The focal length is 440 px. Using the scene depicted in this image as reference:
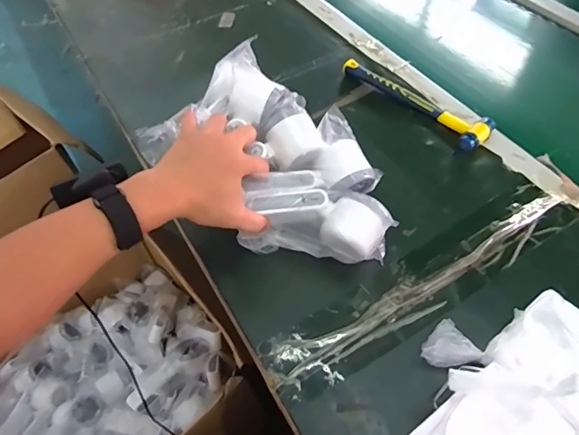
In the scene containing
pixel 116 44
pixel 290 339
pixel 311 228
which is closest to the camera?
pixel 290 339

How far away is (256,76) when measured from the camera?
49.2 cm

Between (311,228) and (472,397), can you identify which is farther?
(311,228)

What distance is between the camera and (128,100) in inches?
27.21

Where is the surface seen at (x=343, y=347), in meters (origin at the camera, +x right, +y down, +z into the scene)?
(0.054, 0.131, 0.442)

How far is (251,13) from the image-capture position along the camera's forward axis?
83.2 cm

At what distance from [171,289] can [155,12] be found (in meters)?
0.586

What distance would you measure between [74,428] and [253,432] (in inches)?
12.90

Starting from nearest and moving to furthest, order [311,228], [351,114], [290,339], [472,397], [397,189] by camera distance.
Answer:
[472,397], [290,339], [311,228], [397,189], [351,114]

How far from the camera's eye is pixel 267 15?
2.690ft

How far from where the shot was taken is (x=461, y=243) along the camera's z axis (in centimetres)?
51.0

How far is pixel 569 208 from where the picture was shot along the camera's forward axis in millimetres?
512

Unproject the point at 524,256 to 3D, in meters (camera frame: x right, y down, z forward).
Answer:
(0.260, 0.043, 0.484)

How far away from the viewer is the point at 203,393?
0.810m

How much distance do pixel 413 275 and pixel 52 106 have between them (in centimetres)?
192.6

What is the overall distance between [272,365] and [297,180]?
0.191 metres

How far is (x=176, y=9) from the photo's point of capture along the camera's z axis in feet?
2.742

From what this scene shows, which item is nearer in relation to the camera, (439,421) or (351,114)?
(439,421)

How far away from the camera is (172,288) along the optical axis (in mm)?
1016

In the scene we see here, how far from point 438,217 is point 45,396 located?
2.682 ft

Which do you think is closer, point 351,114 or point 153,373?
point 351,114

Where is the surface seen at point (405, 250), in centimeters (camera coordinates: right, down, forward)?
(13.4, 3.8, 50.9)

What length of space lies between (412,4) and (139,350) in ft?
7.932
